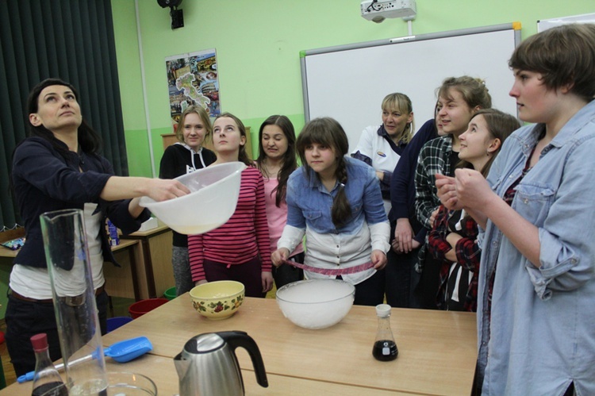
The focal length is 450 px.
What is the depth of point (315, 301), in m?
1.348
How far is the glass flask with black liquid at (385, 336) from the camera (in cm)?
115.3
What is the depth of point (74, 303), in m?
0.879
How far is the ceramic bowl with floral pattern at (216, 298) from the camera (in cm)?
145.4
